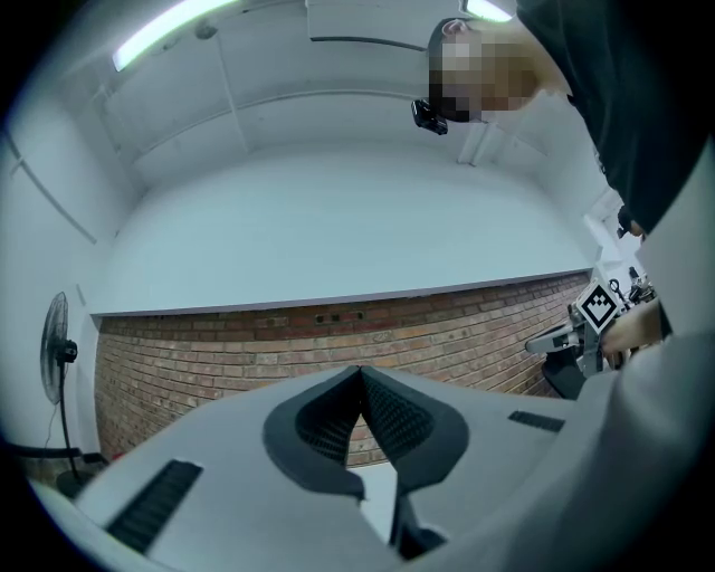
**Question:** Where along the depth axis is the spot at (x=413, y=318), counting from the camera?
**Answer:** approx. 80.0 cm

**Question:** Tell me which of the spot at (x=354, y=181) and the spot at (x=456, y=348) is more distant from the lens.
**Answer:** the spot at (x=354, y=181)

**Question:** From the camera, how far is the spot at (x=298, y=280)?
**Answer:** approx. 69.8 cm

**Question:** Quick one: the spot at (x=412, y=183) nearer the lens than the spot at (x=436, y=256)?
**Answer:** no

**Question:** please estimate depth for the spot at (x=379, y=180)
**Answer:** approx. 103.3 cm

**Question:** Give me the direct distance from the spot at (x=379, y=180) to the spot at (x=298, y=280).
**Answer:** approx. 87.3 cm

